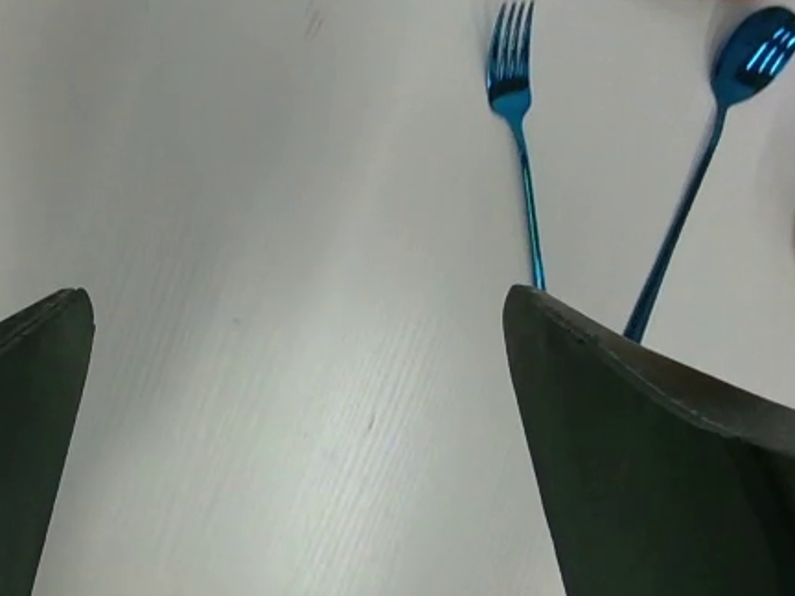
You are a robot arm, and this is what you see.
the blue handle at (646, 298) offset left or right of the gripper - right: 19.0 cm
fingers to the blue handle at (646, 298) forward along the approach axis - 13.4 cm
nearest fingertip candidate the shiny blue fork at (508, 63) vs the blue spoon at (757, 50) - the shiny blue fork
